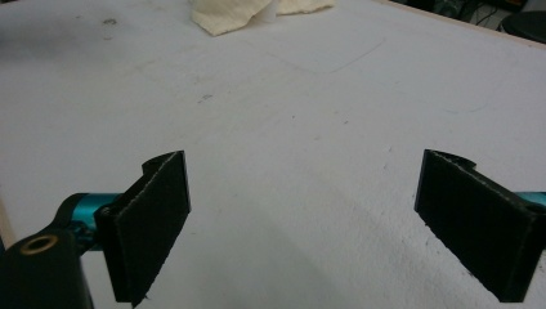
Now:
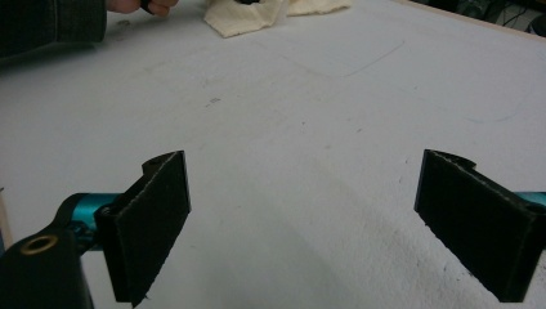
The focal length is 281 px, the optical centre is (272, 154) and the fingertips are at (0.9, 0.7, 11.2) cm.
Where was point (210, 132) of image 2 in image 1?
[204, 127]
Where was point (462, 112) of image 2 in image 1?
[440, 104]
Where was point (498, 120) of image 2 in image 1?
[472, 111]
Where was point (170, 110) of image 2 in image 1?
[163, 106]
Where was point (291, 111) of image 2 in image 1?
[281, 105]
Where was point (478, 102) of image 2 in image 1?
[454, 95]
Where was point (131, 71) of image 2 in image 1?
[122, 69]
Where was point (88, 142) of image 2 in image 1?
[82, 140]
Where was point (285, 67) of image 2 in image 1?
[273, 64]
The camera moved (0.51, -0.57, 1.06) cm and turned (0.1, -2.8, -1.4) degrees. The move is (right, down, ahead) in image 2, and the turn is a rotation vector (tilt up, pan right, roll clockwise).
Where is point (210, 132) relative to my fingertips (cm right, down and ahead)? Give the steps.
Same point in image 1: (204, 127)
Lens distortion: small
Corrected for the turn = (204, 127) rotated by (-0.1, 2.8, 1.4) degrees = (219, 126)
Shift in x = 219 - 210 = 9 px, too small to triangulate
Depth by eye ≈ 22.1 cm
Right of the camera = (x - centre x) · depth / focal length = (210 - 272) · 22.1 / 281 = -4.9 cm
Down from the camera = (y - centre y) · depth / focal length = (132 - 154) · 22.1 / 281 = -1.7 cm
Offset = (right, down, depth) - fingertips = (-4.9, -1.7, 22.1) - (0.9, 0.7, 11.2) = (-5.8, -2.4, 10.9) cm
Would closing now pinch that exact spot? no
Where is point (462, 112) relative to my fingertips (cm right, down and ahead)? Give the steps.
Same point in image 1: (440, 104)
Lens distortion: small
Corrected for the turn = (440, 104) rotated by (-0.1, 2.8, 1.4) degrees = (460, 107)
Shift in y = 107 - 112 = -5 px, too small to triangulate
Depth by eye ≈ 23.5 cm
Right of the camera ≈ 16.1 cm
Down from the camera ≈ -3.5 cm
Offset = (right, down, depth) - fingertips = (16.1, -3.5, 23.5) - (0.9, 0.7, 11.2) = (15.2, -4.2, 12.3) cm
Would closing now pinch that exact spot? no
